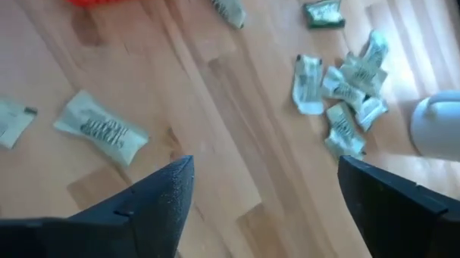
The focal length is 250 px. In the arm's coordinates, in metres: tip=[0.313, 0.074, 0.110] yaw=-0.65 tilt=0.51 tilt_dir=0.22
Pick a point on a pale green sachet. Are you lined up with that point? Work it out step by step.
Pale green sachet: at (86, 120)
Where the gripper would land: (211, 145)
Error right in the picture ~ -0.098 m
Error up in the picture ~ 0.021 m
Picture right, in the arm's axes = (cos(yaw), sin(yaw)) = (cos(-0.65), sin(-0.65)) = (0.796, -0.605)
Picture up, in the arm's axes = (-sin(yaw), cos(yaw)) = (0.605, 0.796)
Move = error right * picture right + error up * picture up = -0.098 * (0.796, -0.605) + 0.021 * (0.605, 0.796) = (-0.065, 0.076) m
New position = tip + move = (0.313, 0.074) + (-0.065, 0.076) = (0.248, 0.150) m
Length of the move = sqrt((-0.065)**2 + 0.076**2) = 0.100 m
Lined up (within 0.02 m)? 0.100 >= 0.02, so no
